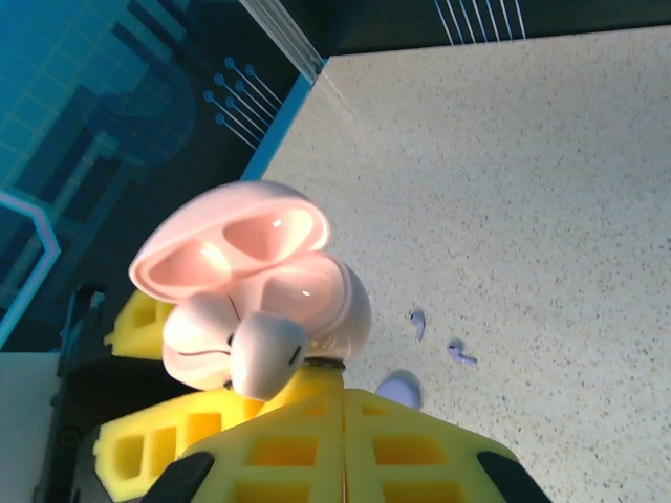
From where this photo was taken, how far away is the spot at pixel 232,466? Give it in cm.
From the viewpoint of this photo, the spot at pixel 232,466 is 6.0 centimeters away.
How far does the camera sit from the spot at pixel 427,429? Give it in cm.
Seen from the camera, the spot at pixel 427,429 lies at a depth of 7.0 centimeters.
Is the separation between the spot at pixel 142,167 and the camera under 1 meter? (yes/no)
Yes.
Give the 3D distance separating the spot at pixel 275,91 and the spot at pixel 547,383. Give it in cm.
The distance separating the spot at pixel 275,91 and the spot at pixel 547,383 is roughly 70.9 centimeters.
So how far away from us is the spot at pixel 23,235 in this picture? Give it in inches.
The depth of the spot at pixel 23,235 is 23.2 inches.
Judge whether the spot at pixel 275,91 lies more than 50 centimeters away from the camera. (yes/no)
Yes.
